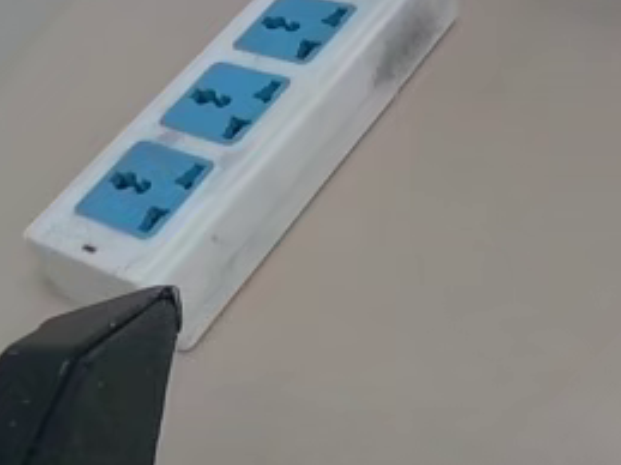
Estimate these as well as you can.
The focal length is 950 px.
the point at (396, 257) or the point at (99, 353) nearer to camera
the point at (99, 353)

How far away from the viewer does the point at (65, 245) sit, in centimeters?
around 29.3 centimeters

which is nearer, the point at (310, 284) or the point at (480, 22)
the point at (310, 284)

Give the depth of the point at (420, 200) relative to the camera. Report lengths in centimeters.
around 30.5 centimeters

